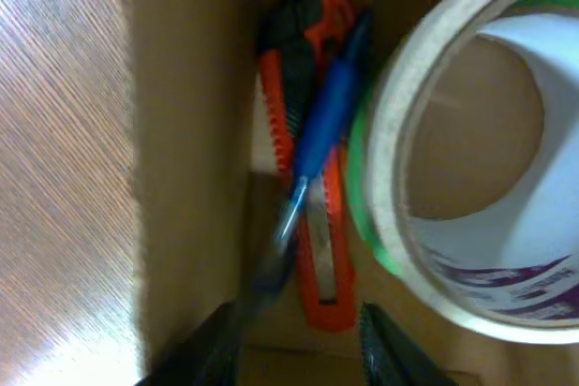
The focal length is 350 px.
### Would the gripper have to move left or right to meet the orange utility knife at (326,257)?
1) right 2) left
1)

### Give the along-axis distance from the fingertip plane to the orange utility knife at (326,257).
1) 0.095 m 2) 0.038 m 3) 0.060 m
3)

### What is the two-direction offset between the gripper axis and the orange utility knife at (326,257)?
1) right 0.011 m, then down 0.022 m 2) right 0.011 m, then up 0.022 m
1)

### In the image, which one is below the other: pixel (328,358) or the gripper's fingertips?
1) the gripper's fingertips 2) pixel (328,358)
2)

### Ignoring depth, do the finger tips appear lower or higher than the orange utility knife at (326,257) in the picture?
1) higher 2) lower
2)

